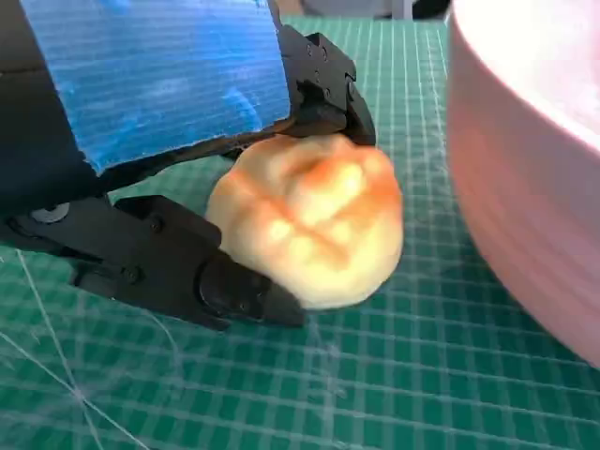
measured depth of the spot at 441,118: 23.3 cm
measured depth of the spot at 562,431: 11.9 cm
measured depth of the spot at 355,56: 29.0 cm
